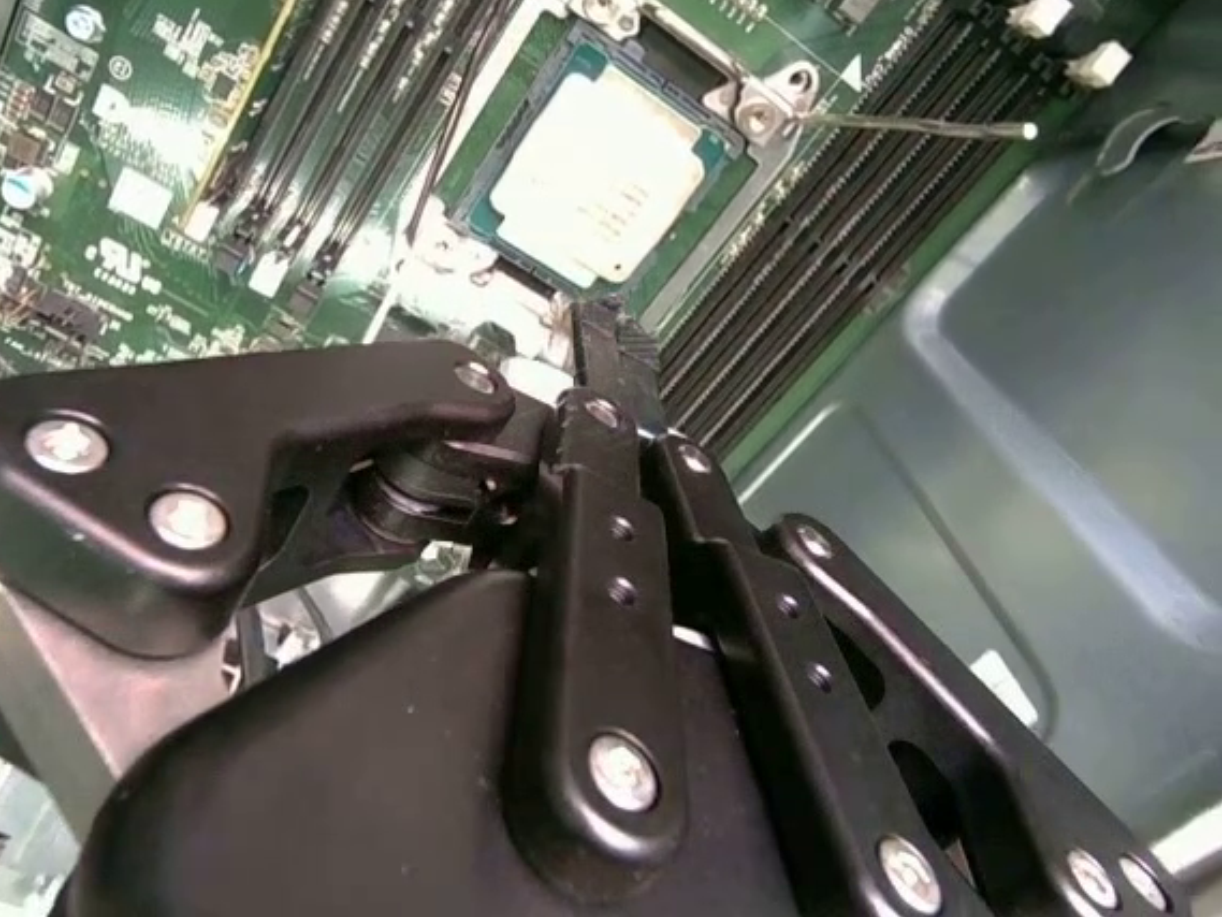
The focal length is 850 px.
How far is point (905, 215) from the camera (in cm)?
21.9
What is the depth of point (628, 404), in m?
0.14
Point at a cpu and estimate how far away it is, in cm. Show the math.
Position in the image: (604, 179)
Edge pixels: (542, 263), (656, 96)
Size in pixels = √((656 - 542)² + (263 - 96)²) = 202 px
Actual size ≈ 4.9 cm
Distance from the camera = focal length · actual size / size in pixels = 850 · 4.9 / 202 = 20.6 cm
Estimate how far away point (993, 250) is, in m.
0.22
